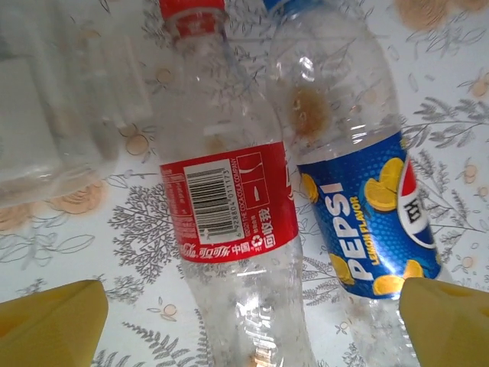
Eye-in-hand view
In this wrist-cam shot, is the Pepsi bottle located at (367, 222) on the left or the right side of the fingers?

Right

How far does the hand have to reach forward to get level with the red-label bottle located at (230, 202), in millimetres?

36 mm

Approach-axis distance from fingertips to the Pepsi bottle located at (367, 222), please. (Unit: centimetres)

5.1 cm

